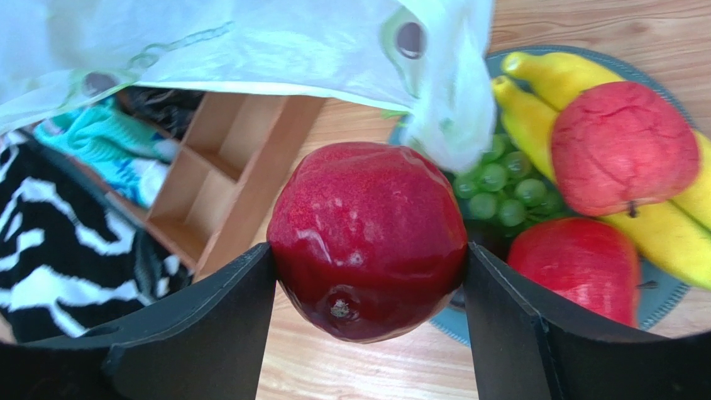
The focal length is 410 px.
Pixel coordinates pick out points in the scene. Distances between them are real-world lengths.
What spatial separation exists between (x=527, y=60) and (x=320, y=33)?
12.1 cm

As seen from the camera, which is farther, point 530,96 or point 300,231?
point 530,96

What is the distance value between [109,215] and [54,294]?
0.12 m

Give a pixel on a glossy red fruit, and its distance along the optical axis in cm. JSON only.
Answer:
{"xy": [367, 217], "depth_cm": 12.4}

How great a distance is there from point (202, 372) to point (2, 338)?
685 millimetres

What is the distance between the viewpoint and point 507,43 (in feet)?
1.04

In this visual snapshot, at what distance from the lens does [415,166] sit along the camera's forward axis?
0.459 feet

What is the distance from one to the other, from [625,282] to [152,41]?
0.34m

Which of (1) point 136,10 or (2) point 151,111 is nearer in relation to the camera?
(1) point 136,10

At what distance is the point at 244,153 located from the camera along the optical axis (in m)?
0.42

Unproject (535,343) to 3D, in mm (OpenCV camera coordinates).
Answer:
(34, 27, 76)

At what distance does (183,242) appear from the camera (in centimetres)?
39.7

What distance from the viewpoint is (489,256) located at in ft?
0.41

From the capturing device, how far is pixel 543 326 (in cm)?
7.4

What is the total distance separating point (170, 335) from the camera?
0.234ft

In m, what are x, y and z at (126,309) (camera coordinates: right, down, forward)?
(-0.242, 0.116, 0.432)

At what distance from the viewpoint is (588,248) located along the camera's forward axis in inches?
8.12
